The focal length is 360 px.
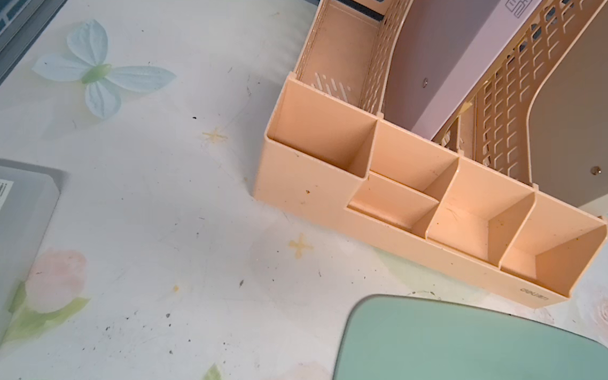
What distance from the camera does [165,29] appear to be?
1.400 feet

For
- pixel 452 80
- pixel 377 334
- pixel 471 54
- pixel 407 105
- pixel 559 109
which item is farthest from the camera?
pixel 559 109

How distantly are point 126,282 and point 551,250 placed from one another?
0.41 metres

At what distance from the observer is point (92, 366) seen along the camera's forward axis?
26.7 centimetres

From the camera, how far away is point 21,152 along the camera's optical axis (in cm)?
32.9

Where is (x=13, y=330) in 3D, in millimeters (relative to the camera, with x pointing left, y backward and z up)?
(203, -269, -93)

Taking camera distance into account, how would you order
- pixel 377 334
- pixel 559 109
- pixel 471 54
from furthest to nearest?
1. pixel 559 109
2. pixel 377 334
3. pixel 471 54

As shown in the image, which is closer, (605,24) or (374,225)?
(374,225)

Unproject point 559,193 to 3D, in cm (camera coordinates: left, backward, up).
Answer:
(-26.4, -34.8, -0.4)

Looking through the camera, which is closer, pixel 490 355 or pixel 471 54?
pixel 471 54

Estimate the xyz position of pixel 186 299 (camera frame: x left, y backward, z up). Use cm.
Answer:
(9.4, -30.0, -8.5)

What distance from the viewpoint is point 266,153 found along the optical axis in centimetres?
28.8

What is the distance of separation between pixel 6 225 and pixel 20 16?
30.0 centimetres

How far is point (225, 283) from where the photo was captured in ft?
1.02

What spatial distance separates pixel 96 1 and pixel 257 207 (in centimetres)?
28.3

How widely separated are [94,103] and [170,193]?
0.11 meters

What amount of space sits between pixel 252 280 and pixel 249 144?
13.4 centimetres

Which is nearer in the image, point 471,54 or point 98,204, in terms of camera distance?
point 471,54

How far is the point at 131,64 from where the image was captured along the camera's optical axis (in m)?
0.40

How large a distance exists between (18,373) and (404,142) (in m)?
0.33

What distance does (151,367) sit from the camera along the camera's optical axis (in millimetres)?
274

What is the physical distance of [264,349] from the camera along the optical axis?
0.29 m

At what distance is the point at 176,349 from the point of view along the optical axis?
11.11 inches
